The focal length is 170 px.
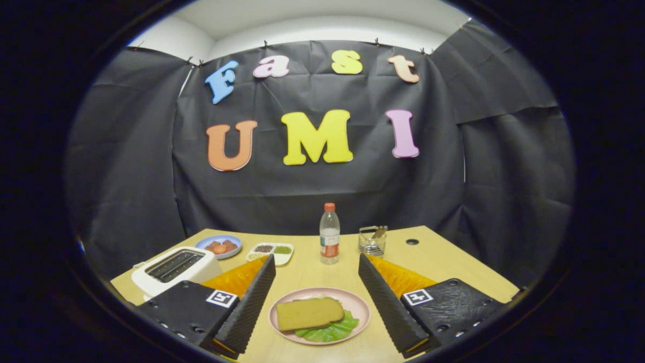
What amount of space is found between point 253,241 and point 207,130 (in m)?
0.780

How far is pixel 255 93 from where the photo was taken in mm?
833

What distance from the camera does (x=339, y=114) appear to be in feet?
2.775

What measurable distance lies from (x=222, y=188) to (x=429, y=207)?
1177 millimetres

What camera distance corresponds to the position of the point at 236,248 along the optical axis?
55.1cm

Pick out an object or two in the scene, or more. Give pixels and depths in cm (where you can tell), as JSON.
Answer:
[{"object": "water bottle", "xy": [329, 234]}, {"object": "white divided tray", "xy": [272, 250]}, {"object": "small wire basket", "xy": [373, 241]}, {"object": "leafy greens", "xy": [332, 332]}, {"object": "pink plate", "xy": [357, 305], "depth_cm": 27.8}, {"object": "white toaster", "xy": [175, 268]}]

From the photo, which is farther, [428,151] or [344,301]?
[428,151]

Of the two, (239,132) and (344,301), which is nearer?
(344,301)

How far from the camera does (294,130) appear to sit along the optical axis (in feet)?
2.805

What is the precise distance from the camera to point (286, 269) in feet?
1.540

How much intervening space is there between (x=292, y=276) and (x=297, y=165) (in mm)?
601

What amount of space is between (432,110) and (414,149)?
32.7cm

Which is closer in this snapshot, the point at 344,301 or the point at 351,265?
the point at 344,301

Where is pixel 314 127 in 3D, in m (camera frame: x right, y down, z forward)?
(-0.040, -0.321, 0.856)

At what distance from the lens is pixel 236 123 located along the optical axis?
2.771 feet

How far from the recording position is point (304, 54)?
0.808 m

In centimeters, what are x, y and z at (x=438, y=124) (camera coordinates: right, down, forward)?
(67.8, -38.2, 77.8)

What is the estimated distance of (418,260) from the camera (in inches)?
17.97
